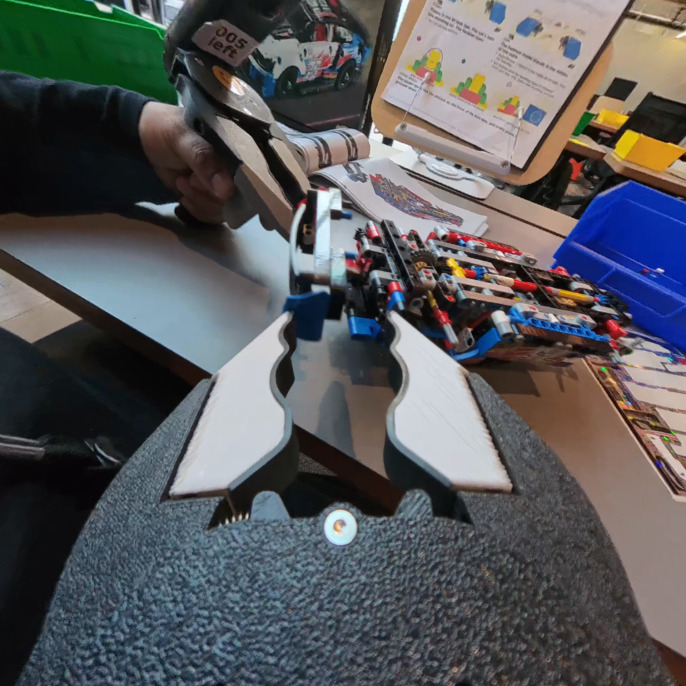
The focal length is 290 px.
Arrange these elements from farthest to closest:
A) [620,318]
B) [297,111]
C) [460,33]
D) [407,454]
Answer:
1. [297,111]
2. [460,33]
3. [620,318]
4. [407,454]

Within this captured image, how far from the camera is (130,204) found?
11.23 inches

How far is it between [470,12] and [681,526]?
0.723m

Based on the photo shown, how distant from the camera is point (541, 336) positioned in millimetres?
180

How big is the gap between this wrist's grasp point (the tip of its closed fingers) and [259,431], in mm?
89

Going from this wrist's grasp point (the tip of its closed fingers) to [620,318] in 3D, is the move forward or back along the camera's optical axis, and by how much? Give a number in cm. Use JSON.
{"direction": "forward", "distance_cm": 6.6}

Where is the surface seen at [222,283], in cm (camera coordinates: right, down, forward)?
(-10.4, -5.1, 24.9)

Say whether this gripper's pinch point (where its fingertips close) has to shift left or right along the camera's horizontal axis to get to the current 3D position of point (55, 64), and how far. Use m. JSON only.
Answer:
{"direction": "left", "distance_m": 0.399}

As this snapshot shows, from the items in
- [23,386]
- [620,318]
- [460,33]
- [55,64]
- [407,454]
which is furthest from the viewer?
[460,33]

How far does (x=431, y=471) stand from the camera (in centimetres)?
6.5

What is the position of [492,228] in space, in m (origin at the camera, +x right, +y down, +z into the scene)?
(0.253, -0.195, 0.488)

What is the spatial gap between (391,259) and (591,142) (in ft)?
6.973

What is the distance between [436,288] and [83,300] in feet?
0.810

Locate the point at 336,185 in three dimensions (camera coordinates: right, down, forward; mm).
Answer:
(-10, -240, 438)

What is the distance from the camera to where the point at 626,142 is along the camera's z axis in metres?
1.500

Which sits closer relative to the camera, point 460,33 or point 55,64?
point 55,64

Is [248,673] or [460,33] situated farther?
[460,33]

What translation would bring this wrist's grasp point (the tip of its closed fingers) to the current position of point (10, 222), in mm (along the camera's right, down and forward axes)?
(-279, -88, 89)

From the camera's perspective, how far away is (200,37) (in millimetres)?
206

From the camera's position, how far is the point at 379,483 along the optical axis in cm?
16.9

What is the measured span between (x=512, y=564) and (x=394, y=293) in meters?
0.136

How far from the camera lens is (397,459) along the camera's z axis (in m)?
0.072

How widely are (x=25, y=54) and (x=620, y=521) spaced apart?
0.790 metres

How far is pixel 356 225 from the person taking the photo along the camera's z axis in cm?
38.0

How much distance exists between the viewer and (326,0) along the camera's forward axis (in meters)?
0.528

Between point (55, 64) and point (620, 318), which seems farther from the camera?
point (55, 64)
